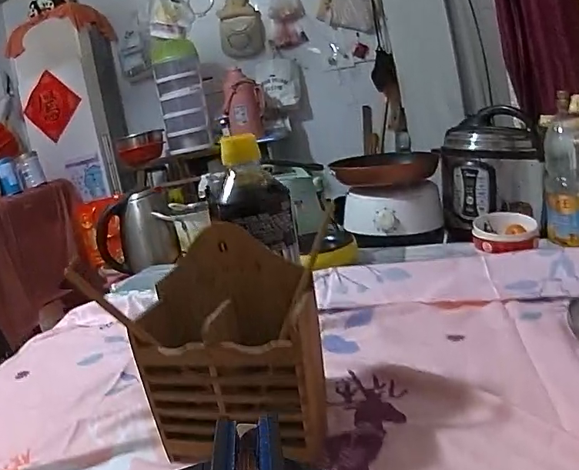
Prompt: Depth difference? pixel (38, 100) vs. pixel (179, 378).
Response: Approx. 2.10 m

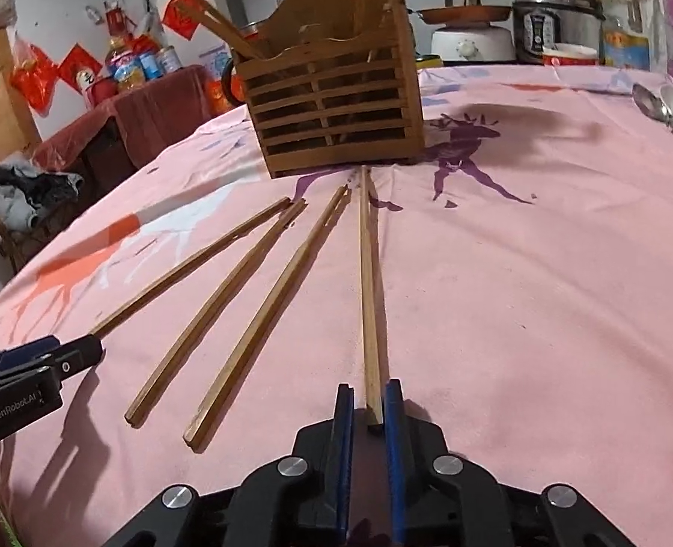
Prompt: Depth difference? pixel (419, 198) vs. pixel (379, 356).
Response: Approx. 0.10 m

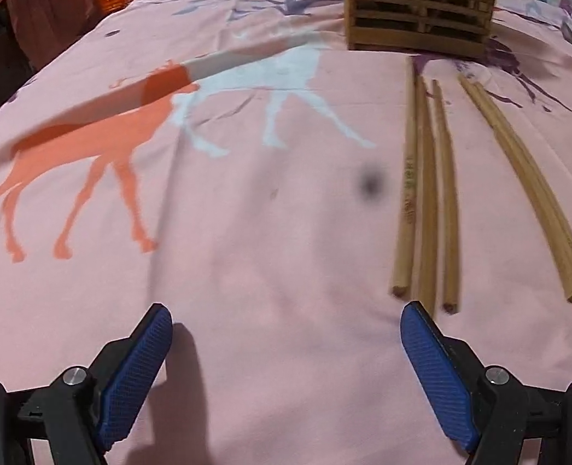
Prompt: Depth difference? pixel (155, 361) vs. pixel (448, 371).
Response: Approx. 0.02 m

